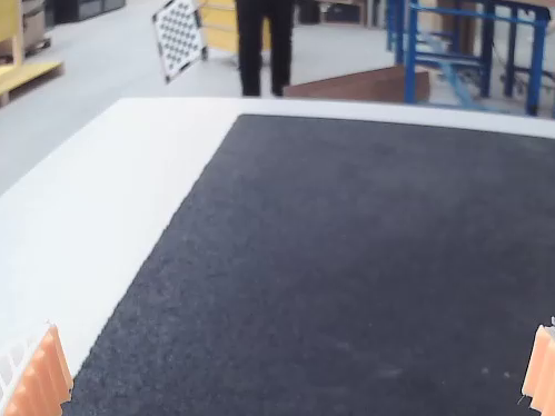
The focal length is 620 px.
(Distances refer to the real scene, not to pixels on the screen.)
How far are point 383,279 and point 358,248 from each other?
60mm

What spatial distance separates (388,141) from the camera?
86.6 cm

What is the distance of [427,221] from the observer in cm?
62.9

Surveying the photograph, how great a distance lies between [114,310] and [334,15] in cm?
774.5

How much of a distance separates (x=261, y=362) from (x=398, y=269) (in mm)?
175

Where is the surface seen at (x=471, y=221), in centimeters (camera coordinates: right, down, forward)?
(20.6, 1.3, 63.0)

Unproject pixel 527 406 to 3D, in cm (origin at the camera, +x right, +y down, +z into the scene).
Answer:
(16.9, 13.3, 36.8)

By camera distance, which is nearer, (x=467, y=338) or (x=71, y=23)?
(x=467, y=338)

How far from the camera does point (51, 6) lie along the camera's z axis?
7.482 m

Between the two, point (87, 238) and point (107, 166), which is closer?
point (87, 238)

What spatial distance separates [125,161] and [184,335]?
0.410 m

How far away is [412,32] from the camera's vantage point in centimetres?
290.6

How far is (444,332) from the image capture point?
45.2 cm

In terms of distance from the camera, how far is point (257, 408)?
378 millimetres

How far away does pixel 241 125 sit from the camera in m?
0.935

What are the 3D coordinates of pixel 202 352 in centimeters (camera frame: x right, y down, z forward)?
(-5.4, 10.3, 43.1)

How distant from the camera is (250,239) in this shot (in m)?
0.591

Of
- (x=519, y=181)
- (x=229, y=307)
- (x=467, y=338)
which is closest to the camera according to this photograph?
(x=467, y=338)

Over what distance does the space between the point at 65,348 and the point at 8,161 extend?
9.659 feet

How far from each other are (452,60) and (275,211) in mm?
4304

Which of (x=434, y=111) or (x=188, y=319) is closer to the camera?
(x=188, y=319)

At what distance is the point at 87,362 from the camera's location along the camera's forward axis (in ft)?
1.365

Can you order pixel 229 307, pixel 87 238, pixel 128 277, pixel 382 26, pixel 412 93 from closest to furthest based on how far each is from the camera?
pixel 229 307 → pixel 128 277 → pixel 87 238 → pixel 412 93 → pixel 382 26
